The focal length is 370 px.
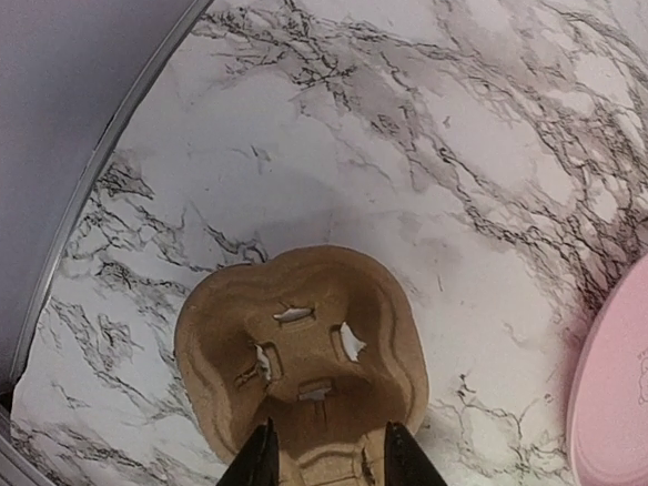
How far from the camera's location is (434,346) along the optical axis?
194mm

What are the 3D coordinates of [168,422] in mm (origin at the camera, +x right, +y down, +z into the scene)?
(-93, 107, 193)

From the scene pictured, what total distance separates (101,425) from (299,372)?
13.9 centimetres

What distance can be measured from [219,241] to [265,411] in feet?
0.308

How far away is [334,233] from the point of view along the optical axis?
7.82 inches

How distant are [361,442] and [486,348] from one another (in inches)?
3.56

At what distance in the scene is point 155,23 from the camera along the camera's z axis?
0.713 feet

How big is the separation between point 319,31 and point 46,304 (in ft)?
0.815

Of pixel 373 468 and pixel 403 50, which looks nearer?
pixel 373 468

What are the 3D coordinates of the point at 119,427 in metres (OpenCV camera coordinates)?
(-0.130, 0.116, 0.193)

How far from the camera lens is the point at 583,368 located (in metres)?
0.166

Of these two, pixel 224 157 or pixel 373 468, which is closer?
pixel 373 468

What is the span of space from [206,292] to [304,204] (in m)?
0.073

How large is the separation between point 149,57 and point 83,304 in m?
0.168

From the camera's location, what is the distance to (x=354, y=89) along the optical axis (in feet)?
0.668

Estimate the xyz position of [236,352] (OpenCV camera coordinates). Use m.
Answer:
(-0.043, 0.054, 0.176)

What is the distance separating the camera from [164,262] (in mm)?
199

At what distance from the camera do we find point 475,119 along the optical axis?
0.662ft

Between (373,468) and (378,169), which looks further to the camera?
(378,169)

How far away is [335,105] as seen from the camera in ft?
0.666

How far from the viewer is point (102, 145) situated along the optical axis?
206 mm
